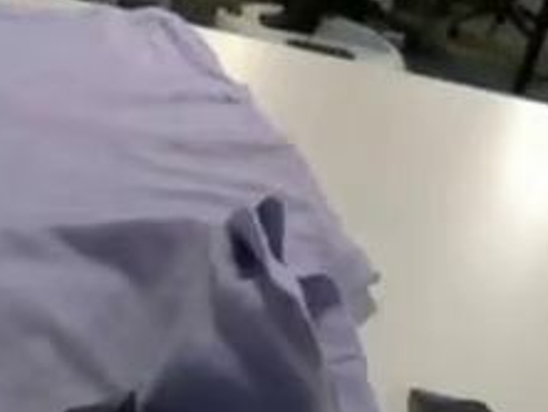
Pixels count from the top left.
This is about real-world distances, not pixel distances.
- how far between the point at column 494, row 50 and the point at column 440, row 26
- 0.26 metres
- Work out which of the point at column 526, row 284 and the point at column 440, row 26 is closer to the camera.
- the point at column 526, row 284
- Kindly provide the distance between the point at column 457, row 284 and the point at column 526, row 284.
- 0.03 metres
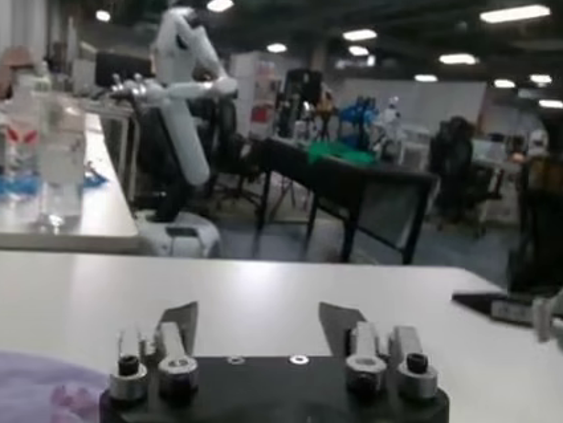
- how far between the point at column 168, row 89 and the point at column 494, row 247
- 3.71 metres
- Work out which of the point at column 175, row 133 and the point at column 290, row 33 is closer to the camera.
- the point at column 175, row 133
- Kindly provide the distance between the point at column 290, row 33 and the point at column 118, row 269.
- 6.72 metres
